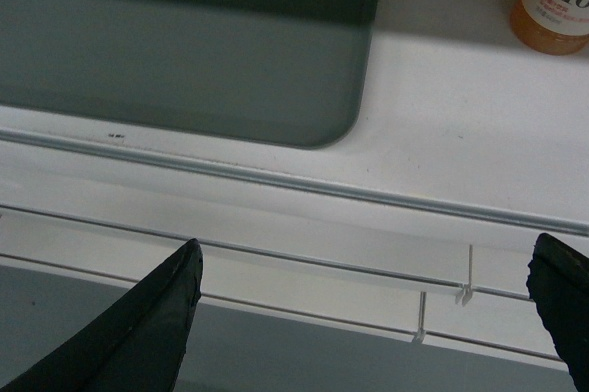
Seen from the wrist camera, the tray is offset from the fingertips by 101mm to the left.
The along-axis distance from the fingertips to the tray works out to 243mm.
